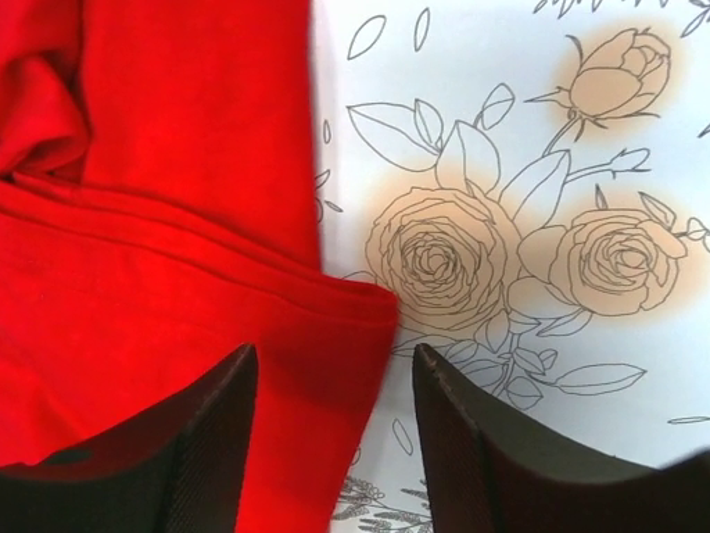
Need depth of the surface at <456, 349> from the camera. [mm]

147 millimeters

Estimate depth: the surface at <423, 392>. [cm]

13.0 centimeters

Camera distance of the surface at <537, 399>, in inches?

5.6 inches

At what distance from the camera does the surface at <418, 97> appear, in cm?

13.0 centimeters

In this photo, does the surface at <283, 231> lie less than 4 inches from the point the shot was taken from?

no

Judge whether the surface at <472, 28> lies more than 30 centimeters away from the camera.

no

